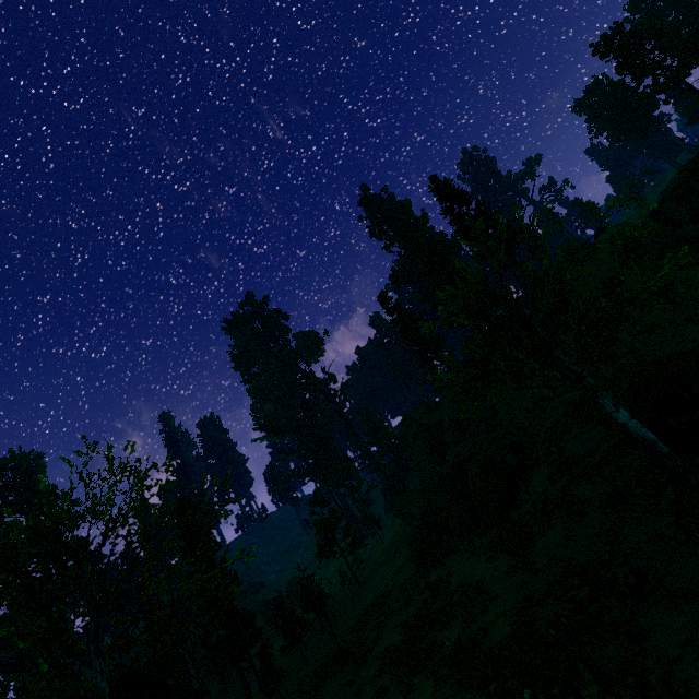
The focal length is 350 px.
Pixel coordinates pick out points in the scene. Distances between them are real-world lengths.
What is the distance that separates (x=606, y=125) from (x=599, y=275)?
69.3m

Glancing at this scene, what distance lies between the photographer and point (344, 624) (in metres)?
36.0

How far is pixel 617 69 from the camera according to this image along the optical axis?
4359 cm

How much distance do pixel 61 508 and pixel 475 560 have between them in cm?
2210

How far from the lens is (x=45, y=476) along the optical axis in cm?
1717

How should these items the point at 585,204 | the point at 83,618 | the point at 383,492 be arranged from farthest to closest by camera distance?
1. the point at 585,204
2. the point at 383,492
3. the point at 83,618

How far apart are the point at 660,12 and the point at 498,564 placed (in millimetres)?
107088

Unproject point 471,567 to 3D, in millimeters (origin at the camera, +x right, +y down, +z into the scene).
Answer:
(7040, 12595, 20203)

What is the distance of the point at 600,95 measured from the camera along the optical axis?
69375 mm

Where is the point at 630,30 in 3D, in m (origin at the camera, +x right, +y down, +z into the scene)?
(33.65, -38.22, 41.81)

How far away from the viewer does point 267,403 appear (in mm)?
78000

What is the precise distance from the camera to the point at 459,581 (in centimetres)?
1980

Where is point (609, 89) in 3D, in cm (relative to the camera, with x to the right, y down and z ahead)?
(5031, -5031, 6750)

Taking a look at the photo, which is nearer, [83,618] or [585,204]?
[83,618]

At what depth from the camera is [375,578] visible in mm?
38062

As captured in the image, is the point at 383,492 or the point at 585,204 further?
the point at 585,204

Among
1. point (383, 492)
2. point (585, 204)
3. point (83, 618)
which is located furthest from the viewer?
point (585, 204)

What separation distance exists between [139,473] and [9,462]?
3136 inches

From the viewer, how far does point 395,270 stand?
6681cm

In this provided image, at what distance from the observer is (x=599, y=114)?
69.8 m

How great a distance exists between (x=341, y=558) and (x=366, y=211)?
6872 cm

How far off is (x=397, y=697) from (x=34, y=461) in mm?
90785
